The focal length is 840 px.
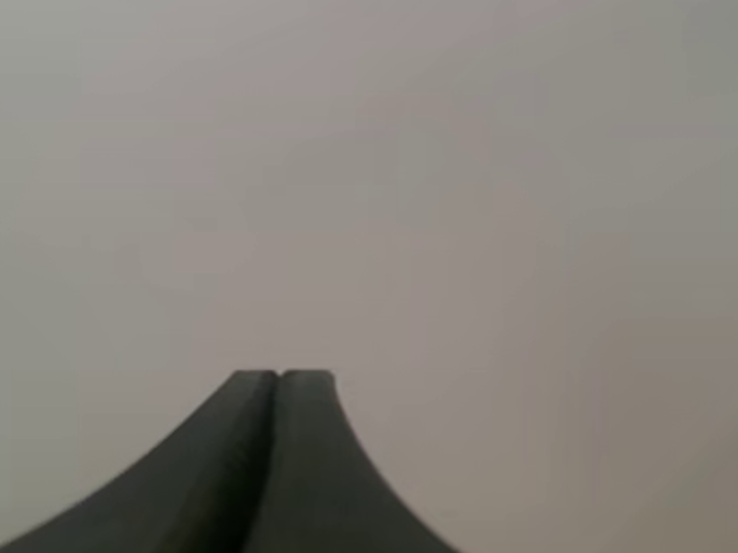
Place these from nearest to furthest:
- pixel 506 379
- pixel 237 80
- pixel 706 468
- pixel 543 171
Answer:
pixel 237 80, pixel 543 171, pixel 506 379, pixel 706 468

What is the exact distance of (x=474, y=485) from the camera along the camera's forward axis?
49.3 cm

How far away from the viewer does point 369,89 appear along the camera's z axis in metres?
0.352

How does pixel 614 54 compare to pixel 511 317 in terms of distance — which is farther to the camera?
pixel 511 317

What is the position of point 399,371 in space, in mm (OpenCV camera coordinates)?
(15, 48, 438)

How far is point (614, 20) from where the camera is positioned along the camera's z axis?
1.174 feet

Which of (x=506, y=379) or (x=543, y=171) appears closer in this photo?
(x=543, y=171)

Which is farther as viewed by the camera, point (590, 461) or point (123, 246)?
point (590, 461)

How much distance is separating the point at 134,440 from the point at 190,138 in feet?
0.546

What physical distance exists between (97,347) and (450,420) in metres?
0.189

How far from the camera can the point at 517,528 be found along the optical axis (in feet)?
1.704

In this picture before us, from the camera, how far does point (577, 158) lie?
39.2cm

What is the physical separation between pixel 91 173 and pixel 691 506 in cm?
41.7

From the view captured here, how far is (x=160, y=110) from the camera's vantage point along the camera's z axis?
341 mm

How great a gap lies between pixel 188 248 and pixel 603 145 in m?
0.198

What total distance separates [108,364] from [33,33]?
0.161 metres

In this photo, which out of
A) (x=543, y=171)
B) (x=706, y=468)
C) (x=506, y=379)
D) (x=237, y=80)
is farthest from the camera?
(x=706, y=468)

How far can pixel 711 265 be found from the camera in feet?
1.445

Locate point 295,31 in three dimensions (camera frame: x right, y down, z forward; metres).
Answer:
(-0.030, -0.100, 0.333)

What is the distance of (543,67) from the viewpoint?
363 millimetres

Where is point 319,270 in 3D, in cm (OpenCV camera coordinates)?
(-2.3, -0.4, 39.7)

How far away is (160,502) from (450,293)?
0.344m

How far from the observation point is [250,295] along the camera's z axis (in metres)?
0.397
